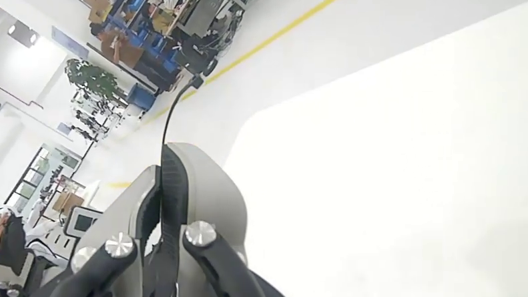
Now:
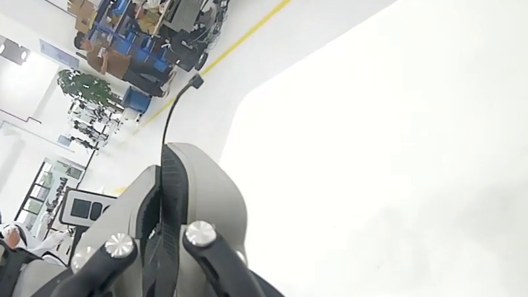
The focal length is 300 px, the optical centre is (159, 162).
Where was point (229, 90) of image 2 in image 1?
[235, 100]
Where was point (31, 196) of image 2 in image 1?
[24, 180]
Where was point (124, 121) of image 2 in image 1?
[126, 117]
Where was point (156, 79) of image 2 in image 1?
[164, 79]
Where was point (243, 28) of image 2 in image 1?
[255, 40]
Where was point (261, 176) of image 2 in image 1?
[259, 198]
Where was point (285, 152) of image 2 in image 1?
[285, 178]
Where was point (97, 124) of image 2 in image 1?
[99, 116]
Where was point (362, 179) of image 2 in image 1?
[354, 217]
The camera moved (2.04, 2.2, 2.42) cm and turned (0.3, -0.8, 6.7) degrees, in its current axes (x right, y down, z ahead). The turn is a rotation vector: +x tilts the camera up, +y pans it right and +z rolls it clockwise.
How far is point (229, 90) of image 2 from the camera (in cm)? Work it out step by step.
In image 1: (235, 100)
Lens distortion: small
Without the rotation = (235, 100) rotated by (-0.3, 0.8, -6.7) degrees = (232, 93)
Disparity in x = 232 - 229 = 3 px, too small to triangulate
Estimated depth ≈ 270.4 cm
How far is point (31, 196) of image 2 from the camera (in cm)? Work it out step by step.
In image 1: (24, 180)
Lens distortion: small
Without the rotation = (24, 180) rotated by (-0.3, 0.8, -6.7) degrees = (32, 197)
Disparity in x = 32 - 31 = 1 px, too small to triangulate
Estimated depth ≈ 676.2 cm
